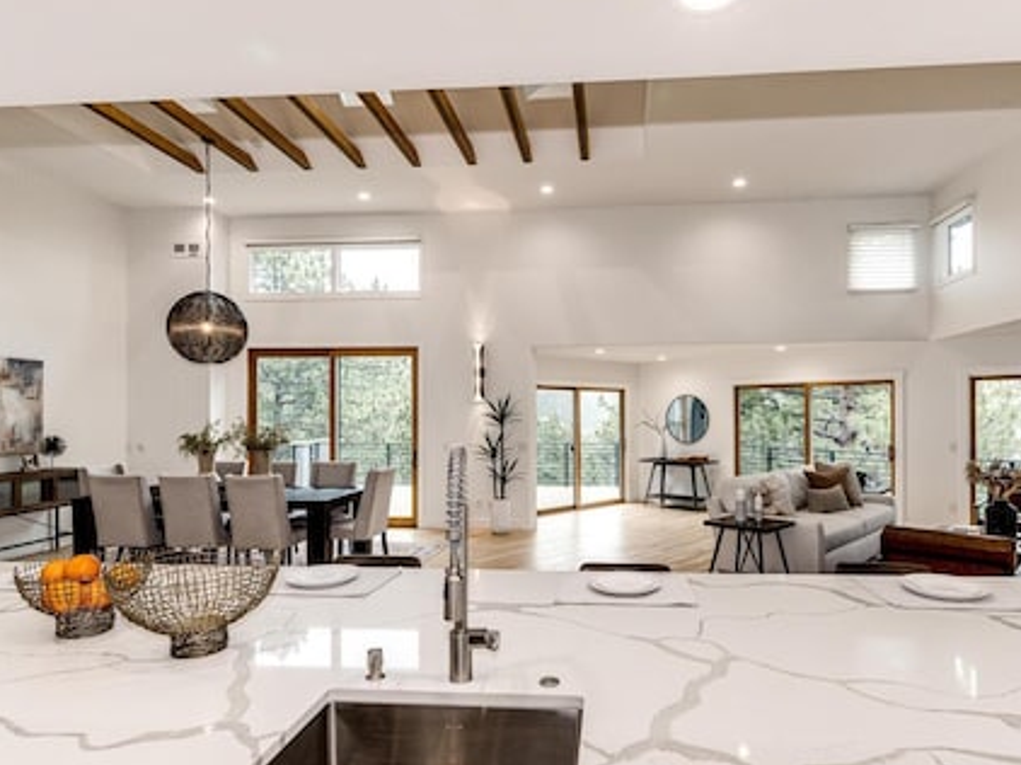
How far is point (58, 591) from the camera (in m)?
1.55
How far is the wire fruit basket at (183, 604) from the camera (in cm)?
146.0
